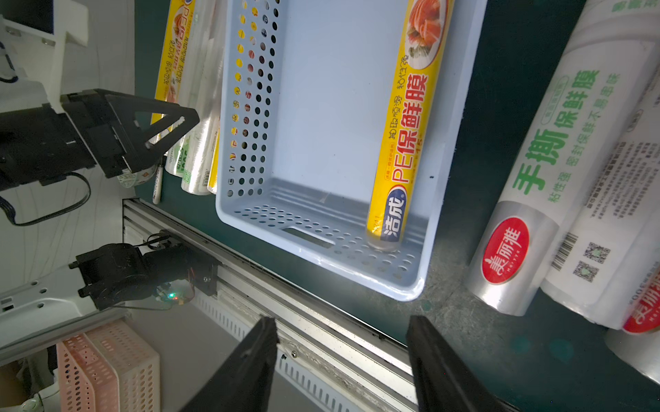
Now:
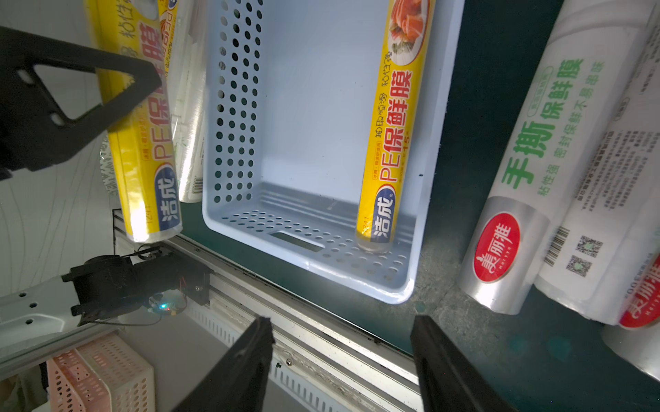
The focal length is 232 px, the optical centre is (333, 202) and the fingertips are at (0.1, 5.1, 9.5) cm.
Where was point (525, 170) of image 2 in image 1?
[537, 176]
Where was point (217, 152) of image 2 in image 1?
[231, 147]
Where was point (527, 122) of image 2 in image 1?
[541, 129]
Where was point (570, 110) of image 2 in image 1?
[584, 120]
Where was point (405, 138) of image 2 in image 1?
[418, 141]
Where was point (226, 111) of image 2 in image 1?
[241, 107]
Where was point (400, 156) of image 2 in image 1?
[412, 158]
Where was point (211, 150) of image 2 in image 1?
[226, 146]
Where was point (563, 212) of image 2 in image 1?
[573, 219]
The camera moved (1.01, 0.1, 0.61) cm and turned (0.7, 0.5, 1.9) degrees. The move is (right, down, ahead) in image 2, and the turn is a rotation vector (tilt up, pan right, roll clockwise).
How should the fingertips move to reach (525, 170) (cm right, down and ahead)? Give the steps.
In image 1: (537, 176)
Lens distortion: small
With the camera's turn undone = (537, 176) rotated by (-0.7, -0.5, -1.9) degrees = (532, 172)
Disparity in x = 532 − 525 = 7 px, too small to triangulate
Estimated depth ≈ 16.4 cm
Right of the camera ≈ 13.6 cm
Down from the camera ≈ -2.1 cm
Offset = (right, down, depth) − fingertips = (13.6, -2.1, 16.4) − (0.1, 5.1, 9.5) = (13.5, -7.2, 6.9) cm
Would closing now pinch that exact spot? no
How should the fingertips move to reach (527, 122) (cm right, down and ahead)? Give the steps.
In image 1: (541, 129)
Lens distortion: small
With the camera's turn undone = (541, 129) rotated by (-0.7, -0.5, -1.9) degrees = (534, 126)
Disparity in x = 534 − 527 = 7 px, too small to triangulate
Estimated depth ≈ 16.6 cm
Right of the camera ≈ 13.9 cm
Down from the camera ≈ -5.4 cm
Offset = (right, down, depth) − fingertips = (13.9, -5.4, 16.6) − (0.1, 5.1, 9.5) = (13.8, -10.5, 7.1) cm
Would closing now pinch that exact spot? no
